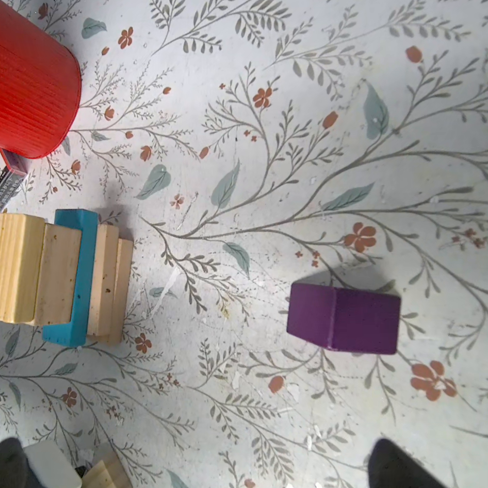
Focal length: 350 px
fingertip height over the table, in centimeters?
12.7 cm.
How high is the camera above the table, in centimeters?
21.3 cm.
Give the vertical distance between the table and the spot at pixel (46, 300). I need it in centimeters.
6.5 cm.
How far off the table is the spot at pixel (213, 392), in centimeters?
0.0 cm.
